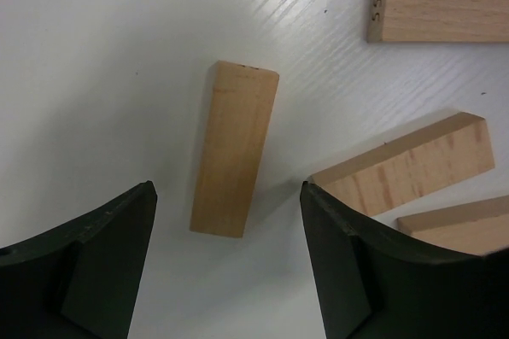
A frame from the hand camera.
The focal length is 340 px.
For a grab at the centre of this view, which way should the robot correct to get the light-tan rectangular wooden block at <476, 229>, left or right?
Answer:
right
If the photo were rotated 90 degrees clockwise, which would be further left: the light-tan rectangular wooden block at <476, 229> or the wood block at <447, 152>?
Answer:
the light-tan rectangular wooden block
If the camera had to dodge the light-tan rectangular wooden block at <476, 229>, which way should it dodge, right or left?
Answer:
left
